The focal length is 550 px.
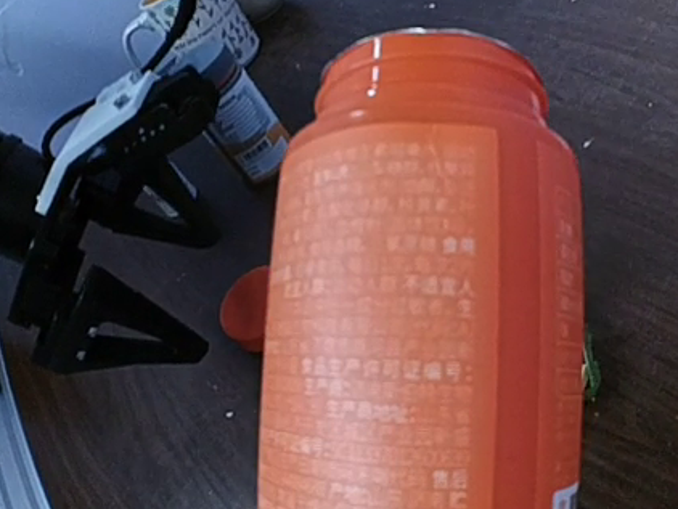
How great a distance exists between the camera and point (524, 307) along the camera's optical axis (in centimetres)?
6.8

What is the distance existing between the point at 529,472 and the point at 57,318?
8.88 inches

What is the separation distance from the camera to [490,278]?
68 millimetres

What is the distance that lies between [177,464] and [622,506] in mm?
244

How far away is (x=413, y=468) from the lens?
0.063 m

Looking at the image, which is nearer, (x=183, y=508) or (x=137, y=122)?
(x=137, y=122)

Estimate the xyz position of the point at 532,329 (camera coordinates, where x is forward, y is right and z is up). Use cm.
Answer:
(6.8, 2.5, -1.0)

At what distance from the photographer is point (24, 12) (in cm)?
59.7

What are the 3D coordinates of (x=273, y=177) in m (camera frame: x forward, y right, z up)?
(0.419, -0.051, 0.059)

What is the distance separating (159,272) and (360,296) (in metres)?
0.379

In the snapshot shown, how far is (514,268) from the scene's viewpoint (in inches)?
2.71

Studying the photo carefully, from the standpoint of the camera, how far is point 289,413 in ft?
0.238

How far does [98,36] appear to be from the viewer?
67.7 cm

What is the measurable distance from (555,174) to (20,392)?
0.492 meters

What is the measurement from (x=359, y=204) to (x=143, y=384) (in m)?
0.329

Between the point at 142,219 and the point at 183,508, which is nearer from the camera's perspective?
the point at 183,508

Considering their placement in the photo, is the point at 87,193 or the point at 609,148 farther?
the point at 609,148

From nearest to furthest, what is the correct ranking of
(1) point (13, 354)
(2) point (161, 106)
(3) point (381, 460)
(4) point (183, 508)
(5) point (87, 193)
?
(3) point (381, 460), (2) point (161, 106), (5) point (87, 193), (4) point (183, 508), (1) point (13, 354)

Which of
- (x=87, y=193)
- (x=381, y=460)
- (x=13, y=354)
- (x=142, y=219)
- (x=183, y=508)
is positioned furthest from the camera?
(x=13, y=354)

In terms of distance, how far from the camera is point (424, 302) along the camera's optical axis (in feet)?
0.220

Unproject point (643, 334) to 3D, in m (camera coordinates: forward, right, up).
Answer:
(0.223, 0.140, -0.038)

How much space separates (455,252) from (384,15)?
498 millimetres

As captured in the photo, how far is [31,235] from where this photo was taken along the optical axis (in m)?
0.237
